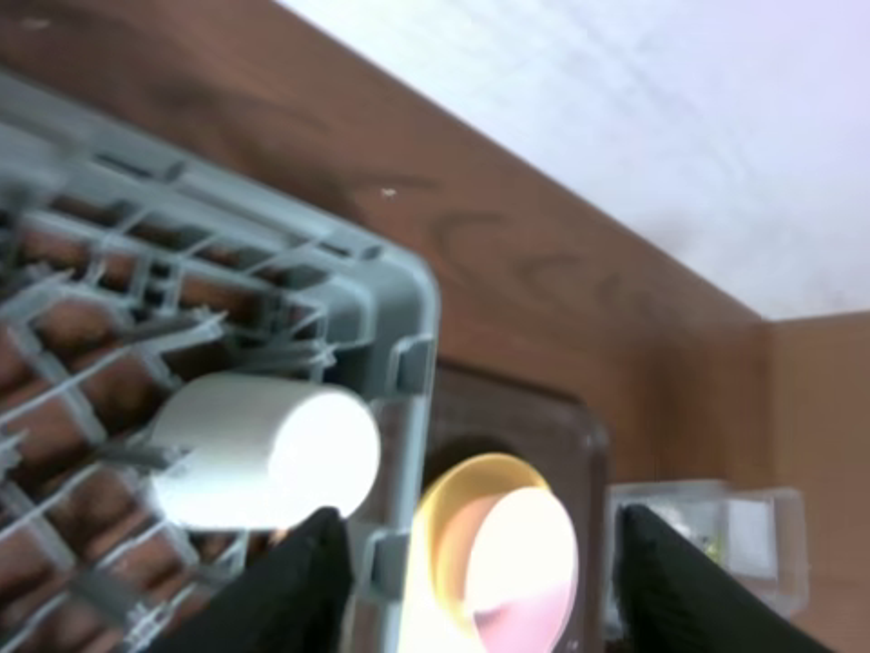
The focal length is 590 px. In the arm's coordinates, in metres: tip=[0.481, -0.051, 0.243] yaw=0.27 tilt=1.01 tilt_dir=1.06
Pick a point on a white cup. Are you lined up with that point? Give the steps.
White cup: at (276, 436)
Where the gripper would land, going straight down: (53, 471)
Gap right in the picture ≈ 0.048 m
Gap up in the picture ≈ 0.016 m
Picture right, in the arm's axes = (cos(yaw), sin(yaw)) = (cos(0.27), sin(0.27)) = (0.964, 0.267)
Picture up, in the arm's axes = (-sin(yaw), cos(yaw)) = (-0.267, 0.964)
Move = gap right * picture right + gap up * picture up = 0.048 * (0.964, 0.267) + 0.016 * (-0.267, 0.964) = (0.042, 0.028) m
Goal = tip + move = (0.481, -0.051) + (0.042, 0.028) = (0.523, -0.023) m
Distance to move = sqrt(0.042^2 + 0.028^2) = 0.050 m
Lined up (within 0.02 m)? 0.050 >= 0.02, so no
